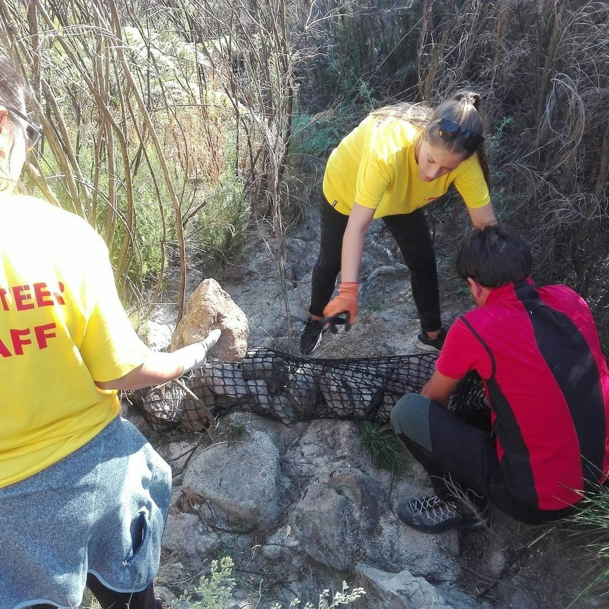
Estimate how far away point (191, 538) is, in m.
2.090
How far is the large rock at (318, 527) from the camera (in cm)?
198.0
